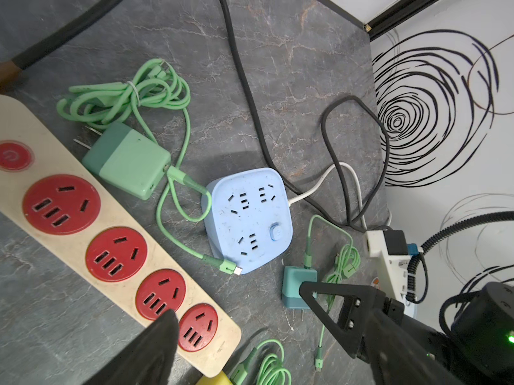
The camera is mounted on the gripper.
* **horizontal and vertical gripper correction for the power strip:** left 125 millimeters / up 1 millimeter
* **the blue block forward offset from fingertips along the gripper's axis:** 130 millimeters
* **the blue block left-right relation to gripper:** left
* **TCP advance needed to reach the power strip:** 59 millimeters
